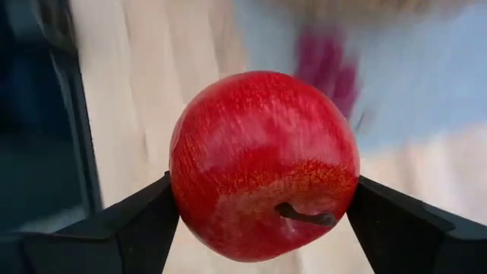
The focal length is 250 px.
1. The red apple @ [264, 160] is the target. How far do I shift sideways and vertically to align?
Options: 0.4 cm to the left, 2.3 cm down | 0.4 cm to the left, 2.3 cm up
0.4 cm to the left, 2.3 cm up
